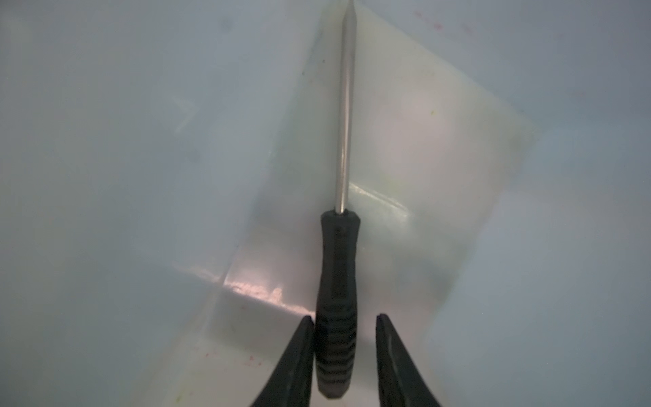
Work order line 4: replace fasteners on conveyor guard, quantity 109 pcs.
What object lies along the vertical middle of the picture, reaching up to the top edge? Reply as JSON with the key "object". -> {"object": "screwdriver"}
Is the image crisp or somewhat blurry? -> Somewhat blurry
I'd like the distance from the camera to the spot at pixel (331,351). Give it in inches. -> ~3.3 inches
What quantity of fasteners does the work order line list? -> 109 pcs
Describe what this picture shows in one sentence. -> A screwdriver with a black handle and a metal shaft lies inside a pale, smooth-walled container, with two dark gripper fingers reaching in from the bottom edge.
